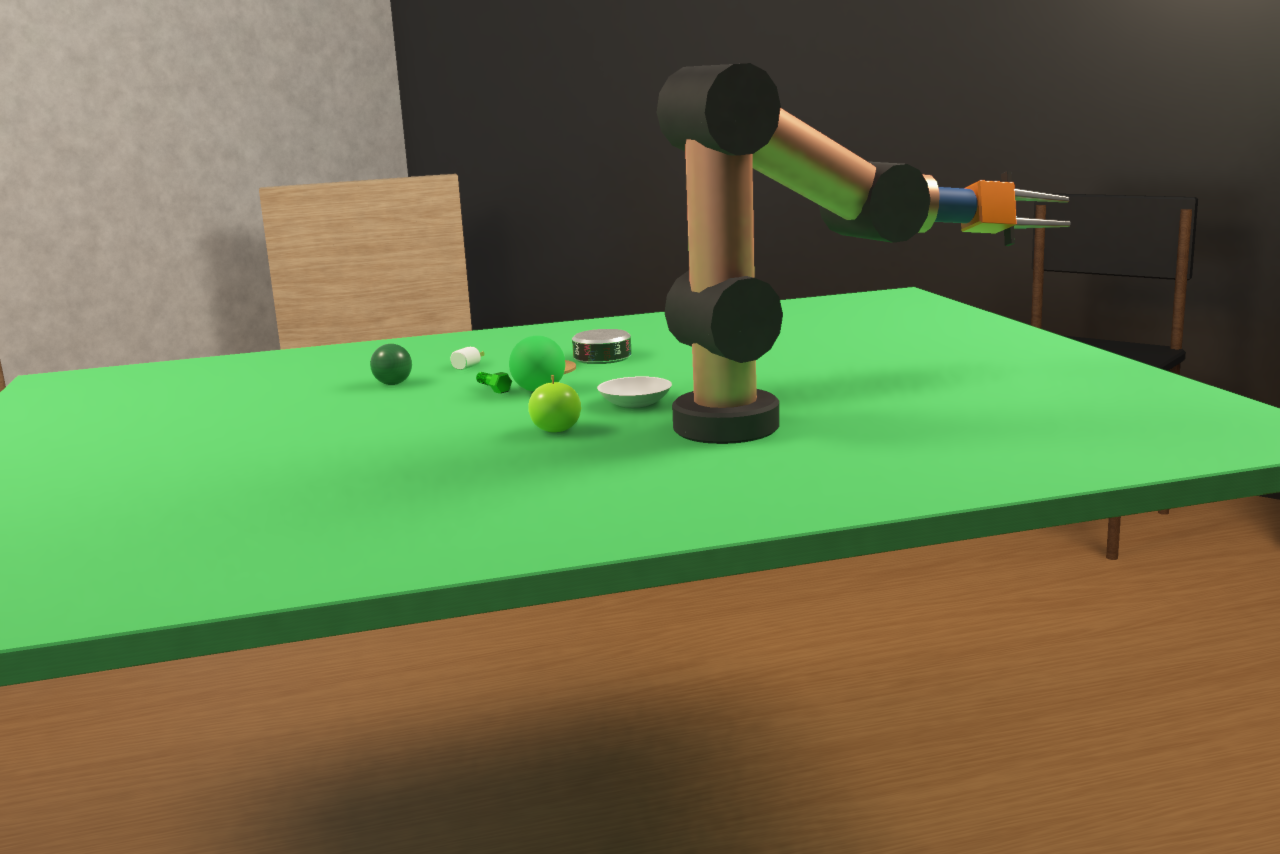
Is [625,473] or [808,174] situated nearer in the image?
[625,473]

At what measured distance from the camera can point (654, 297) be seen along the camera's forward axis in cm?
466.0

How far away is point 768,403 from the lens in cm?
134.8

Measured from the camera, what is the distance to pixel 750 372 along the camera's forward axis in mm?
1342

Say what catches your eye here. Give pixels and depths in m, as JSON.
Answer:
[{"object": "ball", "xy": [536, 362], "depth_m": 1.545}, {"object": "bolt", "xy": [495, 381], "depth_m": 1.583}]

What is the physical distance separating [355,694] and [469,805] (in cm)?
51.7

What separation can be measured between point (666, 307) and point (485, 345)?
585 mm

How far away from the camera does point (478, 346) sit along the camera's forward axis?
1878 millimetres

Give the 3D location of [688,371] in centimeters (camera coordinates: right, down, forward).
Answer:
(6.6, -7.6, 165.5)

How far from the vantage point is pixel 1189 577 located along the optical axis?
9.495 ft

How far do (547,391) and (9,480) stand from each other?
598 mm

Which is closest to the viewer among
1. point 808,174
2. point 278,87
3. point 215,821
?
point 808,174

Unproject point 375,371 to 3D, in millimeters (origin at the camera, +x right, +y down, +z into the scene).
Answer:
(-358, -75, 1641)

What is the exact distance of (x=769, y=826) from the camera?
203.1cm

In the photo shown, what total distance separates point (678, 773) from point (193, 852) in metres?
0.842

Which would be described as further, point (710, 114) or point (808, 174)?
point (808, 174)

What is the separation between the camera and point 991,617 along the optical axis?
8.996ft

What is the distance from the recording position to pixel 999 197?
1506mm
